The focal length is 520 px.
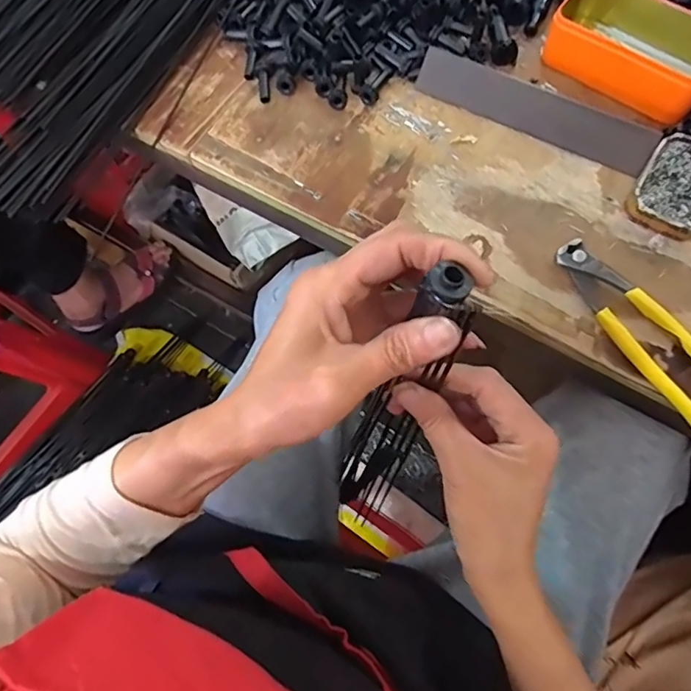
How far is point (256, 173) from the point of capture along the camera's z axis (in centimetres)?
46.9

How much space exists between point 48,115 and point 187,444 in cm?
37.8

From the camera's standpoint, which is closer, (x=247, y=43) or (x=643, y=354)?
(x=643, y=354)

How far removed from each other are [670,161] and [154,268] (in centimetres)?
92.3

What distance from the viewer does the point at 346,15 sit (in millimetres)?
485

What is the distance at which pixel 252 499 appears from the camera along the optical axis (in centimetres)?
47.4

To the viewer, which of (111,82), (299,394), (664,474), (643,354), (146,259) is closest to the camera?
(299,394)

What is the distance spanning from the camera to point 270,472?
18.80 inches

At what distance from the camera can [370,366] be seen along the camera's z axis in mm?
228

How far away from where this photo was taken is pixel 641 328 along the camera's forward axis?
1.315 feet

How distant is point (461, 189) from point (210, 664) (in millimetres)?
388

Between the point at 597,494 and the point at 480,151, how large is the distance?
306mm

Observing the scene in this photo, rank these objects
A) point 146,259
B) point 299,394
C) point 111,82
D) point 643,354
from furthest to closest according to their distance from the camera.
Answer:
point 146,259 > point 111,82 > point 643,354 > point 299,394

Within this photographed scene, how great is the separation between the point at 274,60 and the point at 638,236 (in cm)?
37.2

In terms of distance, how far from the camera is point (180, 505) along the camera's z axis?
1.043ft

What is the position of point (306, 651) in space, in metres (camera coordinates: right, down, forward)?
(-0.026, 0.202, 0.355)

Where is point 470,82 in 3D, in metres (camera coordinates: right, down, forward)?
(0.118, -0.248, 0.478)

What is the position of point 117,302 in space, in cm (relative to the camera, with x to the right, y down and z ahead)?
(-43.8, -8.3, 100.4)

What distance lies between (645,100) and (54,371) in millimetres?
1060

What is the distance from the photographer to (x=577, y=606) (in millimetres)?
417

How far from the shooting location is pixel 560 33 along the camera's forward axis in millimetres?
459

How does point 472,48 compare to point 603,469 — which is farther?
point 472,48

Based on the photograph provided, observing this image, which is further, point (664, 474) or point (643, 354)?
point (664, 474)
